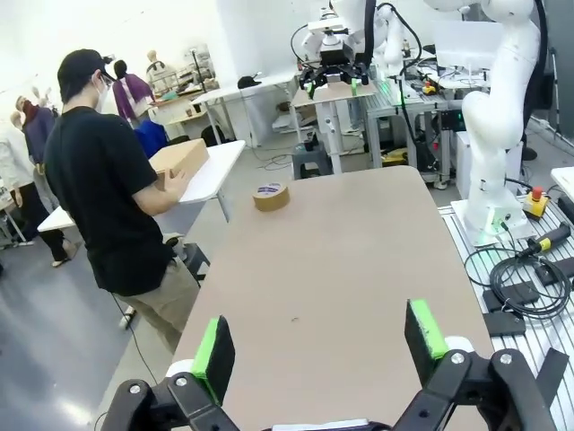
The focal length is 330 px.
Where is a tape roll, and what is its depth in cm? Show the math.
Location: (272, 197)
Edge pixels: (254, 200), (288, 193)
Size in the image = √((288 - 254)² + (200 - 193)²) = 35 px
Actual size ≈ 10.1 cm
Depth = focal length × actual size / size in the image = 330 × 10.1 / 35 = 95.2 cm
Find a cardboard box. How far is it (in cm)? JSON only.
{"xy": [188, 156], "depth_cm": 135.9}
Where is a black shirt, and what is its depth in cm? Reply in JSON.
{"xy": [96, 162], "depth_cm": 74.4}
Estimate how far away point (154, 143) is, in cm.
341.8
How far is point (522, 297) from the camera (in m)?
0.628
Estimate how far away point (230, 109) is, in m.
3.543
